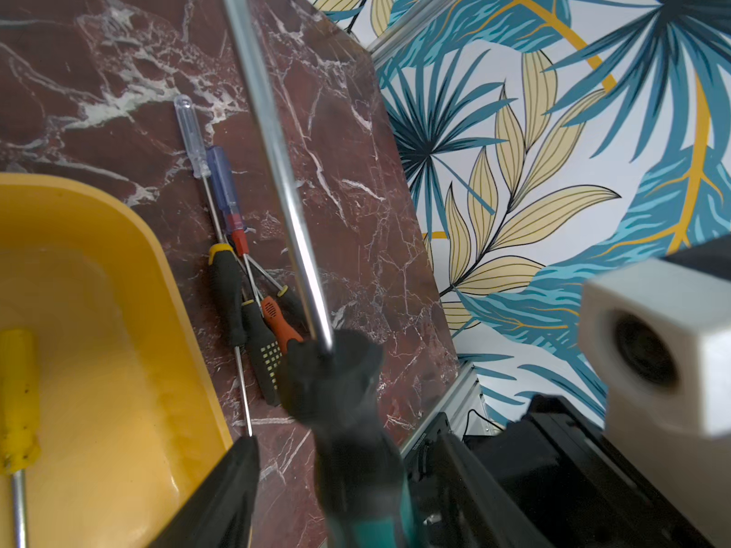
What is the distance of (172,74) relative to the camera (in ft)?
0.953

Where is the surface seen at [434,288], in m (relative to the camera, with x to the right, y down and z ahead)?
(0.146, 0.030, 0.677)

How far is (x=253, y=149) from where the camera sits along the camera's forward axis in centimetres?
35.3

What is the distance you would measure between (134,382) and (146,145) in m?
0.185

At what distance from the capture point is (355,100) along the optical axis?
59.5 cm

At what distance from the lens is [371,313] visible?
1.516 ft

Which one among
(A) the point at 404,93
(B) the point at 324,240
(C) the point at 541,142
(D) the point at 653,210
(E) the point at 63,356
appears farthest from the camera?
(A) the point at 404,93

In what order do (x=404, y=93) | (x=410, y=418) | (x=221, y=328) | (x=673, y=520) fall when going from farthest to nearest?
1. (x=404, y=93)
2. (x=410, y=418)
3. (x=221, y=328)
4. (x=673, y=520)

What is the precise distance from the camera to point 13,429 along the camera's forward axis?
146 mm

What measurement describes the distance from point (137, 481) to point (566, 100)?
772 mm

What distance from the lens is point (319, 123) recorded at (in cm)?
47.8

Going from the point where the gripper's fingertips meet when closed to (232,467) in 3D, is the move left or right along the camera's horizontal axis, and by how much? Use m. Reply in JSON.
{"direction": "left", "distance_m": 0.027}

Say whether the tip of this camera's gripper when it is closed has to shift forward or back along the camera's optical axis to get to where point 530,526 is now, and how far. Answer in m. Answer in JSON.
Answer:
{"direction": "back", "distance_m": 0.033}

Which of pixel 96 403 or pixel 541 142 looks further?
pixel 541 142

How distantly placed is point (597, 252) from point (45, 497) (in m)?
0.748

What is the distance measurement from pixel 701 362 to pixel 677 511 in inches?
2.84

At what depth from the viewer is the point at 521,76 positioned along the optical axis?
617 mm

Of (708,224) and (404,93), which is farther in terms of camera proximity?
(404,93)

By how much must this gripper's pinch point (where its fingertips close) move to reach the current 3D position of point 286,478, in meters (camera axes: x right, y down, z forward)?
(-0.069, 0.132, 0.191)

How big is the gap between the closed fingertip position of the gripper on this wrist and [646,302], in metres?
0.088

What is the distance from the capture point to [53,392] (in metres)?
0.171

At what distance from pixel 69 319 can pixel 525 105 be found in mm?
741

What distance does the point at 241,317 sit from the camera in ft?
0.886

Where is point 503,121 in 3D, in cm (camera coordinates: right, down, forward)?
(27.6, -29.0, 64.2)

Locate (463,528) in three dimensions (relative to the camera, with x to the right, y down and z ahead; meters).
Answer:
(0.024, 0.061, 0.080)

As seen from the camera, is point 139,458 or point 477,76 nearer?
point 139,458

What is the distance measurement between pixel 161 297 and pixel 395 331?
373mm
